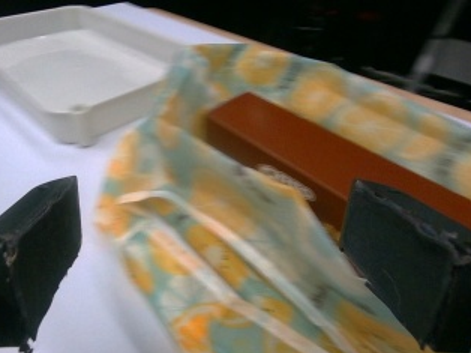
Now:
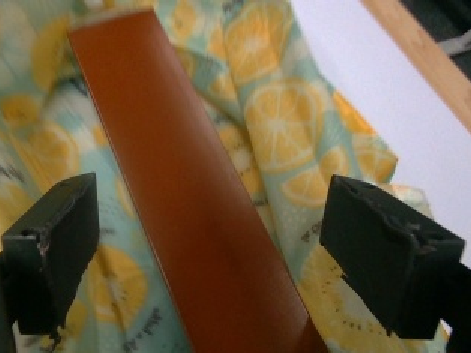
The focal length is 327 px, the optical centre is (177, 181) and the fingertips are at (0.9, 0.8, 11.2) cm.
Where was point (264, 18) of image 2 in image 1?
[317, 80]
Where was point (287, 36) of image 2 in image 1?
[341, 80]
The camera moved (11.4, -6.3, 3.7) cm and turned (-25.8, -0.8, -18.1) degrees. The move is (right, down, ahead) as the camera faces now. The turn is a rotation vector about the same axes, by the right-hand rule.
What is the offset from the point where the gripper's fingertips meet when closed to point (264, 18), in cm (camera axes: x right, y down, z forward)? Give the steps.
Match in image 1: (317, 80)
Lens distortion: small
With the camera's turn undone = (317, 80) rotated by (25.8, 0.8, 18.1) degrees = (417, -50)
Disparity in x = 417 − 264 = 153 px
Pixels from centre = 417 − 177 = 240 px
Depth = (focal length × move right − pixels from centre × move ahead) / disparity = (327 × 11.4 − 240 × 3.7) / 153 = (3727.8 − 888) / 153 = 2839.8 / 153 = 18.6 cm
Right of the camera = (x − centre x) × depth / focal length = (264 − 177) × 18.6 / 327 = 4.9 cm
Down from the camera = (y − centre y) × depth / focal length = (18 − 181) × 18.6 / 327 = -9.3 cm
Offset = (right, down, depth) − fingertips = (4.9, -9.3, 18.6) − (0.9, 0.8, 11.2) = (4.0, -10.1, 7.4) cm
Is that point where the fingertips would close? no
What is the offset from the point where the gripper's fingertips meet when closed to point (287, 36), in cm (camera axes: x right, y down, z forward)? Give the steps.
Match in image 1: (341, 80)
Lens distortion: small
With the camera's turn undone = (341, 80) rotated by (25.8, 0.8, 18.1) degrees = (445, -39)
Disparity in x = 445 − 287 = 158 px
Pixels from centre = 445 − 177 = 268 px
Depth = (focal length × move right − pixels from centre × move ahead) / disparity = (327 × 11.4 − 268 × 3.7) / 158 = (3727.8 − 991.6) / 158 = 2736.2 / 158 = 17.3 cm
Right of the camera = (x − centre x) × depth / focal length = (287 − 177) × 17.3 / 327 = 5.8 cm
Down from the camera = (y − centre y) × depth / focal length = (36 − 181) × 17.3 / 327 = -7.7 cm
Offset = (right, down, depth) − fingertips = (5.8, -7.7, 17.3) − (0.9, 0.8, 11.2) = (4.9, -8.5, 6.1) cm
Is that point where the fingertips would close? no
